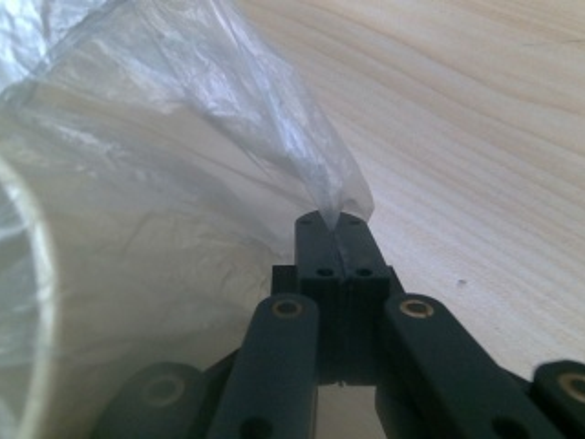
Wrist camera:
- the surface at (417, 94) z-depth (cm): 19.6
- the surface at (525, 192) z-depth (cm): 16.9
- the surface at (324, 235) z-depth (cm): 11.1
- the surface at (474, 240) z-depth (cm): 16.9
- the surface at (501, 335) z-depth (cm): 15.5
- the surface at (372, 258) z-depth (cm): 9.0
